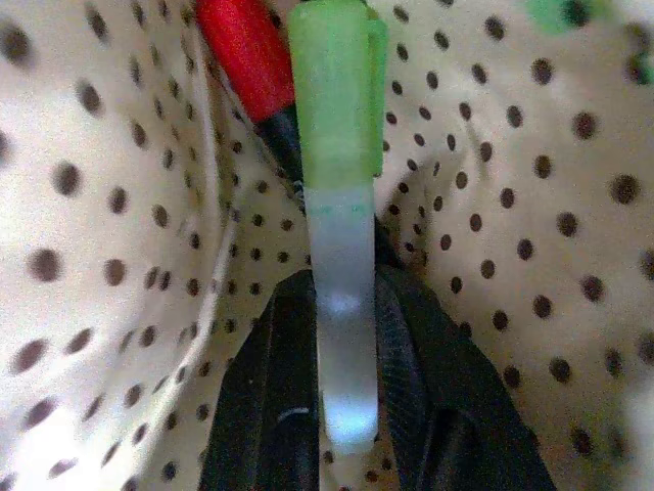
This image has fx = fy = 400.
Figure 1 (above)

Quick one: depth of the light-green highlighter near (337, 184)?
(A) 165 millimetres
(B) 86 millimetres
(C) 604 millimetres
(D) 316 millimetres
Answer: (B) 86 millimetres
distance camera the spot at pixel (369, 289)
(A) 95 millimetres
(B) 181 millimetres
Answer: (A) 95 millimetres
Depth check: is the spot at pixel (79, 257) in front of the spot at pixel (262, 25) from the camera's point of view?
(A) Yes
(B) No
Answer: (A) Yes
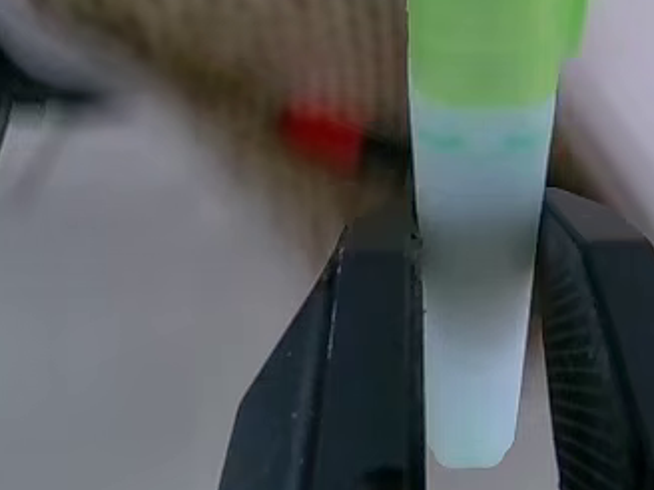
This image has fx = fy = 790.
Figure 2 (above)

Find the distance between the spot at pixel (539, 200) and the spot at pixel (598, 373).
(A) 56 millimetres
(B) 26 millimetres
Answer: (B) 26 millimetres
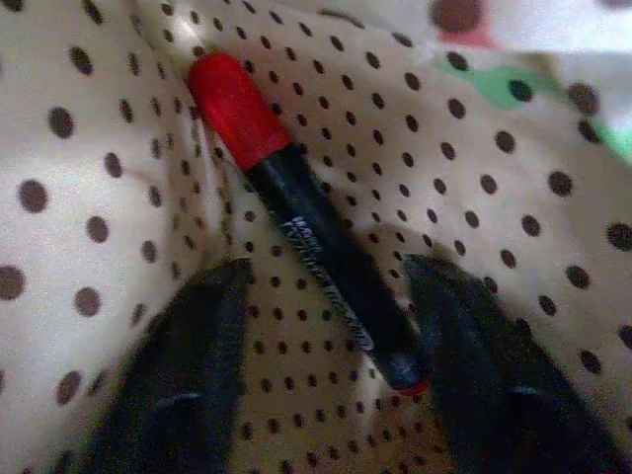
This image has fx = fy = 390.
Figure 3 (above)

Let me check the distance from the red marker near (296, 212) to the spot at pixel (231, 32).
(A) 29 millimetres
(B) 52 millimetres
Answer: (B) 52 millimetres
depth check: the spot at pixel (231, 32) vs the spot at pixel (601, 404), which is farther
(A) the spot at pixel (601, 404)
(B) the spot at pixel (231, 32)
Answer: (B) the spot at pixel (231, 32)
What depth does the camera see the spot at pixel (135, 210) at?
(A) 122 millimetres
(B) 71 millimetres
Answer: (B) 71 millimetres
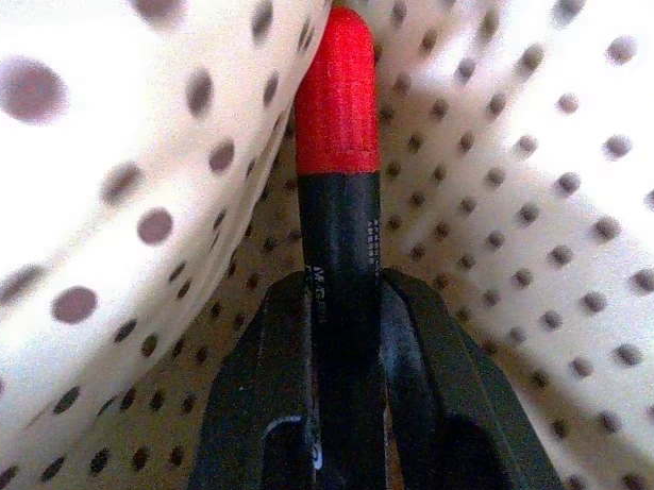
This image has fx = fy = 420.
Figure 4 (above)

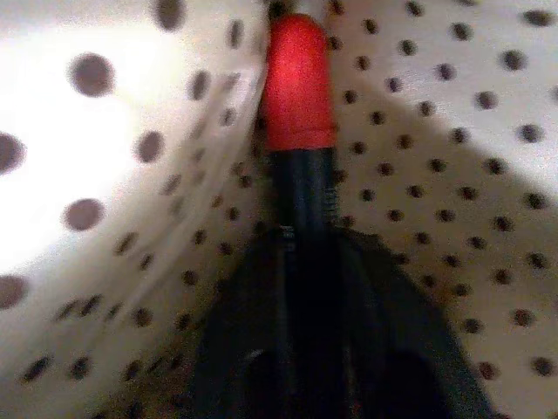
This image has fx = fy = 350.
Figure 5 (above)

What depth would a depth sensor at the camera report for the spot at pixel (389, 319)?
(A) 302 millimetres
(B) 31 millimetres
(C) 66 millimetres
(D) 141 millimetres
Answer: (C) 66 millimetres
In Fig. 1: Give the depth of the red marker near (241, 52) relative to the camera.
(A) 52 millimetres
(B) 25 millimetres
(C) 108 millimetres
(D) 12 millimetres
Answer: (C) 108 millimetres
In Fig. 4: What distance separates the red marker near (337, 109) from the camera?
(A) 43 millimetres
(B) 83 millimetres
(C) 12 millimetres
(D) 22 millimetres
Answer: (B) 83 millimetres
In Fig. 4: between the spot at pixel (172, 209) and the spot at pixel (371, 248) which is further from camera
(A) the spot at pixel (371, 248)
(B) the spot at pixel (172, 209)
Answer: (A) the spot at pixel (371, 248)
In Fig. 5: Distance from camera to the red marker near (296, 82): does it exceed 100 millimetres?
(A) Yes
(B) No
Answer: (B) No
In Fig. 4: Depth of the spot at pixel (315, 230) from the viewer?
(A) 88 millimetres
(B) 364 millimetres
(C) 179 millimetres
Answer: (A) 88 millimetres
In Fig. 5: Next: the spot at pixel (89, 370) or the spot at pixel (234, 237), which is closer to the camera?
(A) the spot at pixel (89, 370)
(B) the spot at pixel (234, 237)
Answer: (A) the spot at pixel (89, 370)
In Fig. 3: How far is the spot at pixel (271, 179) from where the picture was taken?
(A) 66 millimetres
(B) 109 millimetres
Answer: (B) 109 millimetres
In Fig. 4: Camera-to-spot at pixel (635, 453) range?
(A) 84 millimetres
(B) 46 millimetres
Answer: (A) 84 millimetres
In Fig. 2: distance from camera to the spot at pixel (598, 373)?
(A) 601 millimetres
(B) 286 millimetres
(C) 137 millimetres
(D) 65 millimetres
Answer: (D) 65 millimetres
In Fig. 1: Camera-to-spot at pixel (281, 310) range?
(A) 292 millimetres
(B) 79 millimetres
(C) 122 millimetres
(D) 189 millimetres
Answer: (B) 79 millimetres
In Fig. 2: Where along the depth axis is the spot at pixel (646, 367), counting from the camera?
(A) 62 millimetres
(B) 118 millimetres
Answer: (A) 62 millimetres
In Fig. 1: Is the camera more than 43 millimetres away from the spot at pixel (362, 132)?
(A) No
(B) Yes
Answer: (B) Yes
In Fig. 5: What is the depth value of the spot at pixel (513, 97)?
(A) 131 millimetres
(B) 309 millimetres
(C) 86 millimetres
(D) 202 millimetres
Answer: (C) 86 millimetres
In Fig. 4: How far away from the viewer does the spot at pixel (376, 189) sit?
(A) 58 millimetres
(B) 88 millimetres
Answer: (B) 88 millimetres
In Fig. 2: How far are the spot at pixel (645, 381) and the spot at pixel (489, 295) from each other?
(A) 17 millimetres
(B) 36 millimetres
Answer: (B) 36 millimetres
